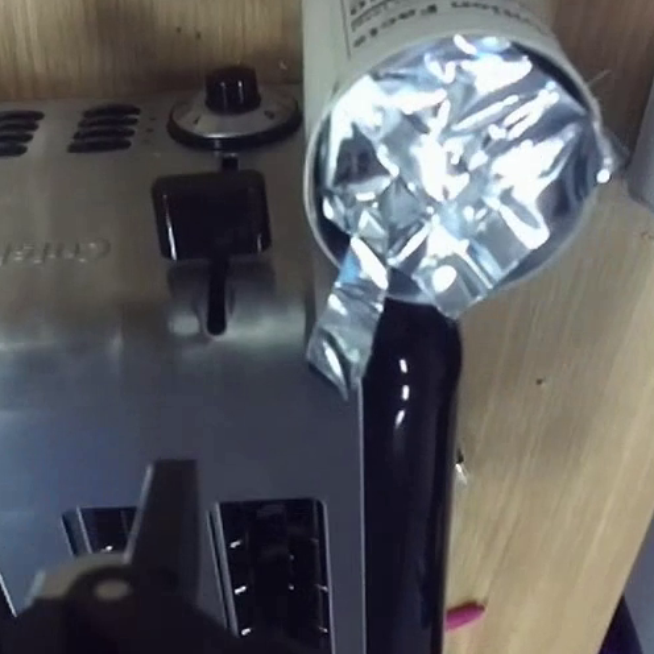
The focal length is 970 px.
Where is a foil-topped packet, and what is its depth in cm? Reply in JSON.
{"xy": [460, 154], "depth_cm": 21.3}
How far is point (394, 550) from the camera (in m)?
0.333
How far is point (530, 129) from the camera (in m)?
0.208
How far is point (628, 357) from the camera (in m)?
0.502
